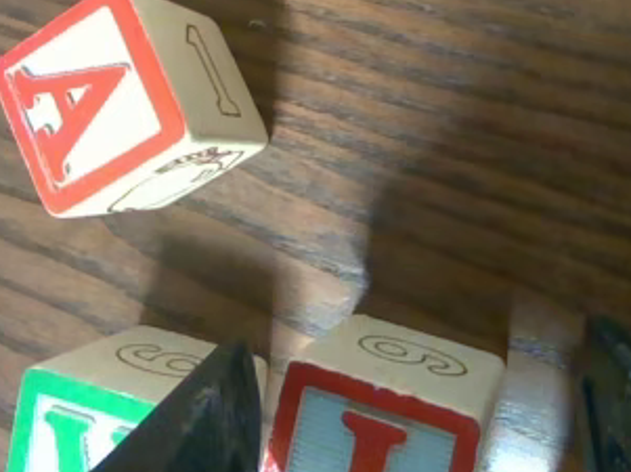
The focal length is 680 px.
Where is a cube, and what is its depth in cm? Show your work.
Pixel: (135, 120)
Opposite edges: (22, 152), (227, 50)
Size in the image = √((227 - 22)² + (152 - 50)²) = 229 px
True size ≈ 3.9 cm
Distance from the camera = focal length × true size / size in the image = 680 × 3.9 / 229 = 11.6 cm
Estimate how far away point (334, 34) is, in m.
0.130
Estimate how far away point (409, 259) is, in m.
0.125
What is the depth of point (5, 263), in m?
0.147
